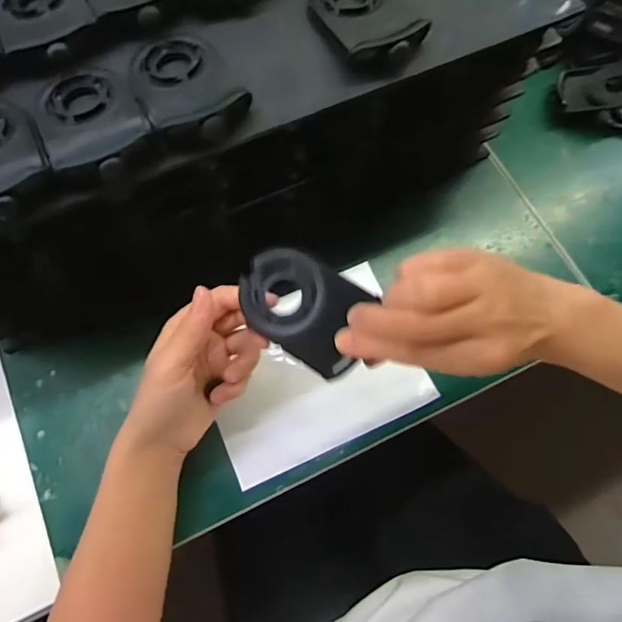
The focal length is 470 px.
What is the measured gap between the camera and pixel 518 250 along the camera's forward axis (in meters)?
0.432

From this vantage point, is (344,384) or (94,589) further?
(344,384)

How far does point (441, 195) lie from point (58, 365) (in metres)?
0.372

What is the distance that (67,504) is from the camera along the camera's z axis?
0.368m

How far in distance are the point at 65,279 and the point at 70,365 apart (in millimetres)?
87

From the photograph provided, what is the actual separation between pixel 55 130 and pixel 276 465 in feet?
0.912

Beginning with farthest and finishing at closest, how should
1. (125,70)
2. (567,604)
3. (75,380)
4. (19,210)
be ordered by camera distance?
(75,380) → (567,604) → (125,70) → (19,210)

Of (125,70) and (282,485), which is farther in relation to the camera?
(282,485)

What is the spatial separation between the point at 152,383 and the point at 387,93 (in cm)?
24.3

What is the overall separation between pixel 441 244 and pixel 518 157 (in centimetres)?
12.7

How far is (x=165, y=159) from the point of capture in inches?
10.94

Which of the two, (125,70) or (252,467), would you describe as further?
(252,467)

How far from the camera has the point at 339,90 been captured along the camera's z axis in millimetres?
294

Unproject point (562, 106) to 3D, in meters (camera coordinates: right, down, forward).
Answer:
(0.254, -0.206, 0.473)

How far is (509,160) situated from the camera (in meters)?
0.464

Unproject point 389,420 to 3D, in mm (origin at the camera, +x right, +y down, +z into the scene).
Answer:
(63, 89, 378)

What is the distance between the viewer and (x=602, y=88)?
0.469m

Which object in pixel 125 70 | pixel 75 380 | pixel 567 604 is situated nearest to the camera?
pixel 125 70

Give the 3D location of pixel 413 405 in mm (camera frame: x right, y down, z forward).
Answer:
(83, 77, 381)

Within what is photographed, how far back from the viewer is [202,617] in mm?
530

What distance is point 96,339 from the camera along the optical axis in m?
0.402

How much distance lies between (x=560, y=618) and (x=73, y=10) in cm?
50.9

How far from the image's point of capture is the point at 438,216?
439 mm
